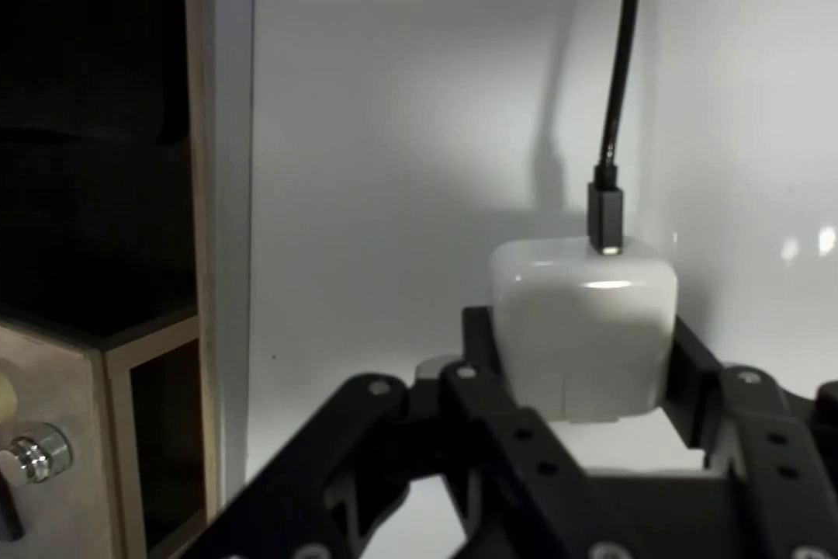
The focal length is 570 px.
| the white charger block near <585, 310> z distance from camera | 0.145 metres |
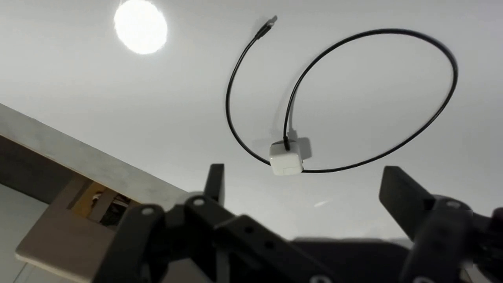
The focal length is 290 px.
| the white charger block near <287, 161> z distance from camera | 0.427 metres |
